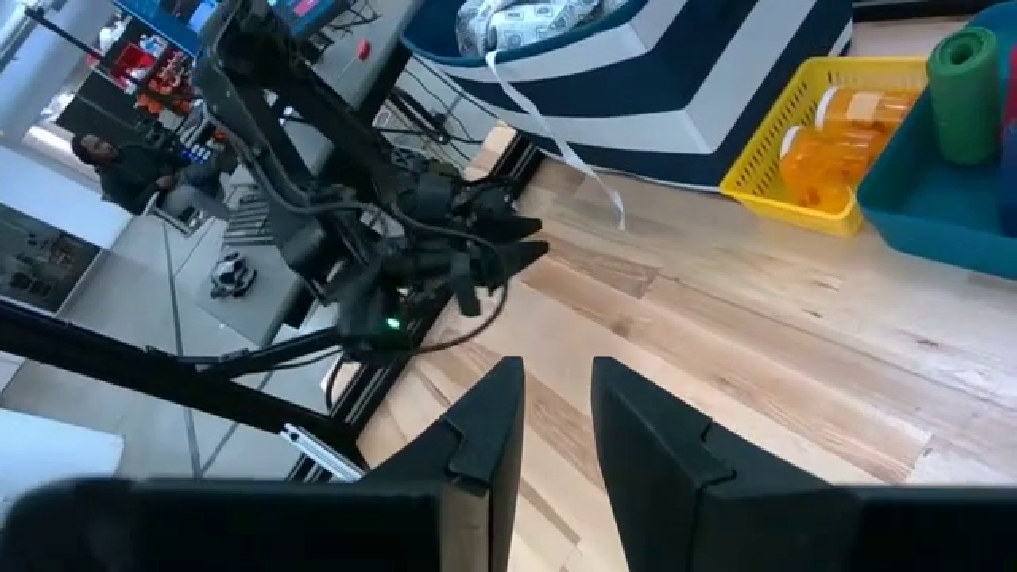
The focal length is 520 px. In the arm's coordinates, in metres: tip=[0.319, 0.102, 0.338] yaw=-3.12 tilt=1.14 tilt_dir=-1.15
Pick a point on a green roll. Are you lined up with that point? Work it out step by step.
Green roll: pixel (965, 54)
Spot straight below the gripper: (887, 570)
Error right in the image ≈ 0.171 m
Error up in the image ≈ 0.287 m
Image right, in the arm's axes = (cos(yaw), sin(yaw)) = (cos(-3.12), sin(-3.12)) = (-1.000, -0.022)
Image up, in the arm's axes = (-sin(yaw), cos(yaw)) = (0.022, -1.000)
Move = error right × image right + error up × image up = 0.171 × (-1.000, -0.022) + 0.287 × (0.022, -1.000) = (-0.165, -0.291) m
Goal = tip + move = (0.319, 0.102) + (-0.165, -0.291) = (0.154, -0.189) m
Distance to move = √((-0.165)² + (-0.291)²) = 0.335 m
Lined up (within 0.02 m)? 0.335 ≥ 0.02, so no
